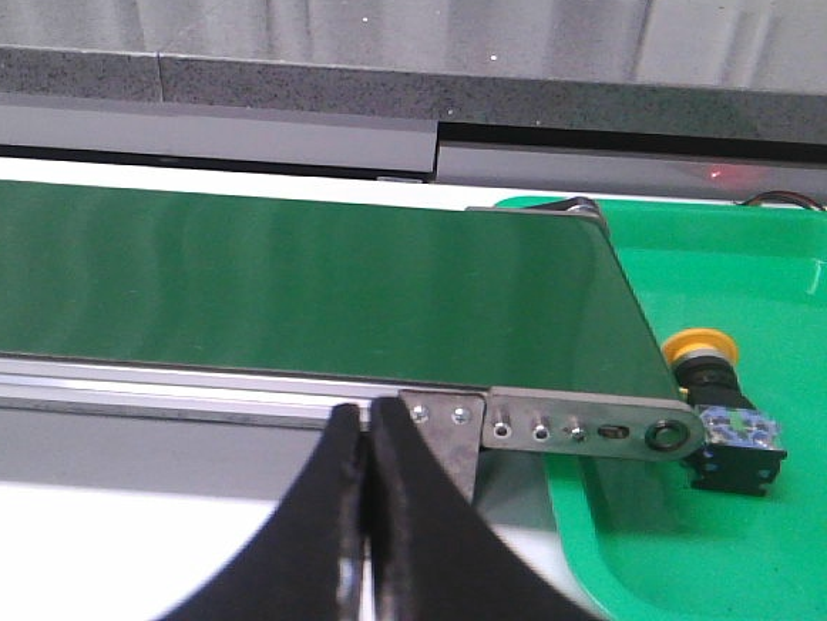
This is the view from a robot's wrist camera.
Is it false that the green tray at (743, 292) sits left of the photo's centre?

yes

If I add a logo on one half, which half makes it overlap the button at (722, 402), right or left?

right

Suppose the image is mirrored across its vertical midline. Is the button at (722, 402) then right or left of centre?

left

